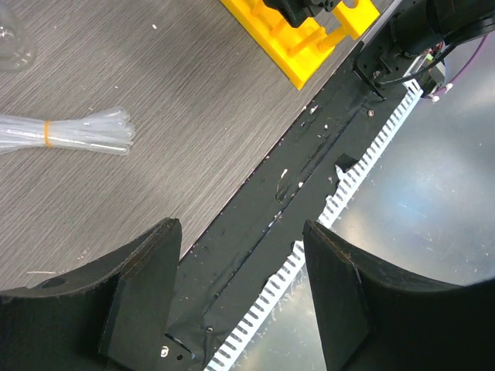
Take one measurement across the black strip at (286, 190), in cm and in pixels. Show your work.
Actual size ~ 40.6 cm
Endpoints: (174, 338), (367, 86)
Size in pixels = sqrt((367 - 174)**2 + (338 - 86)**2) = 317 px
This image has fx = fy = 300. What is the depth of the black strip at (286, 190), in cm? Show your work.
Distance = focal length * actual size / size in pixels = 300 * 40.6 / 317 = 38.4 cm
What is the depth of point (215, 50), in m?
0.353
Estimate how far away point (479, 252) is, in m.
0.496
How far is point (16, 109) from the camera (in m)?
0.288
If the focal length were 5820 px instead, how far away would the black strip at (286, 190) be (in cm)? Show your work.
Distance = focal length * actual size / size in pixels = 5820 * 40.6 / 317 = 745.4 cm
